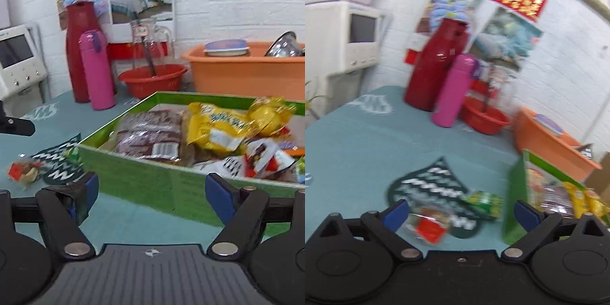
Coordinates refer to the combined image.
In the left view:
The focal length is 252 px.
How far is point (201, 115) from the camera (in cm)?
31.5
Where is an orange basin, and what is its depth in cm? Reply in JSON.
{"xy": [256, 71], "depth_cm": 43.6}
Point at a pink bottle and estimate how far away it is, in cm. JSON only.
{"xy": [97, 69], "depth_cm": 58.8}
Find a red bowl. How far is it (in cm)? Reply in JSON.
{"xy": [151, 81], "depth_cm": 60.5}
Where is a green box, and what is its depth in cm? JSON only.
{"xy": [161, 179], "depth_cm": 24.6}
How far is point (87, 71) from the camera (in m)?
0.59
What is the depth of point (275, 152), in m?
0.20
